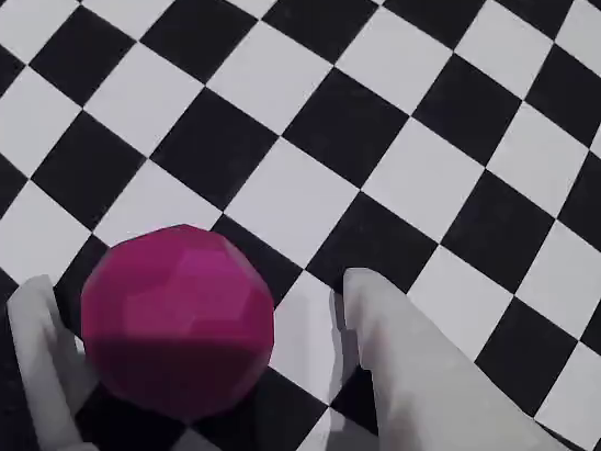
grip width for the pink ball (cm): 3.3
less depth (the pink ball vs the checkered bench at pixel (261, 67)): pink ball
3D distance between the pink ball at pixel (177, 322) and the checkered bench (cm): 6.5
